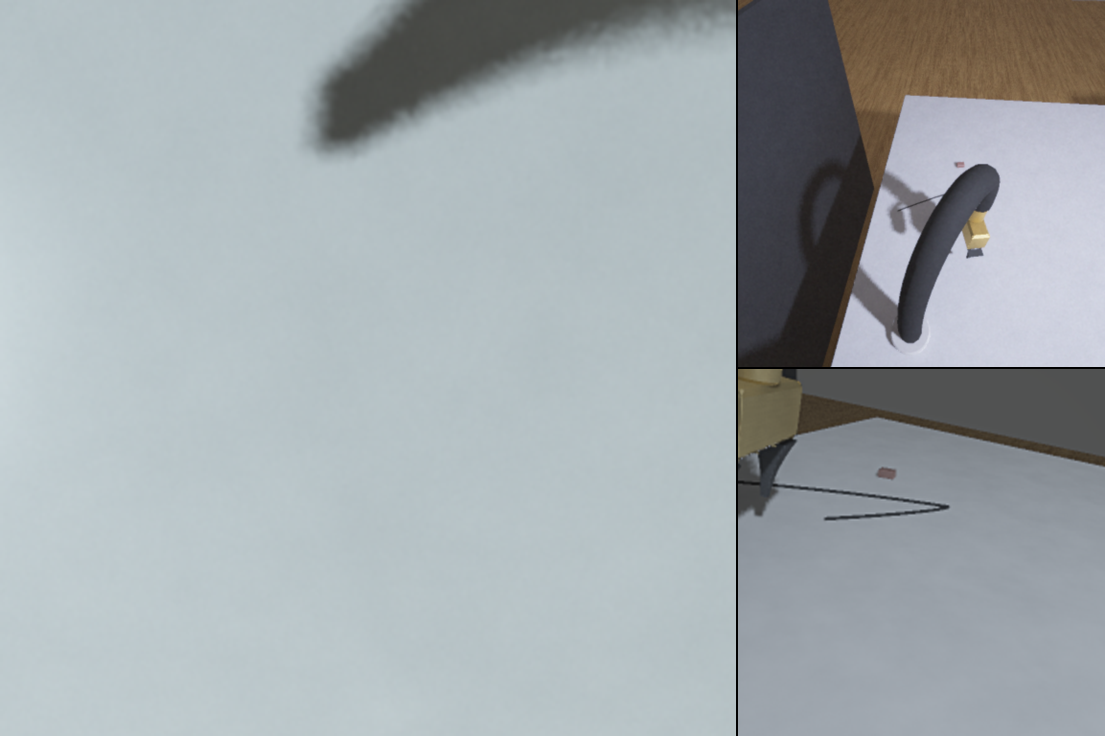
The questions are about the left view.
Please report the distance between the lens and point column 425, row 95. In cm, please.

11.3cm

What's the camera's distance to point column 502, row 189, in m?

0.119m

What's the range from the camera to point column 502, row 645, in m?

0.161m

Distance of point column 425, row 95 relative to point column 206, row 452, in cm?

6.5cm

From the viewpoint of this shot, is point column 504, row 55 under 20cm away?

Yes

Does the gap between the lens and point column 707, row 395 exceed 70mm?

Yes

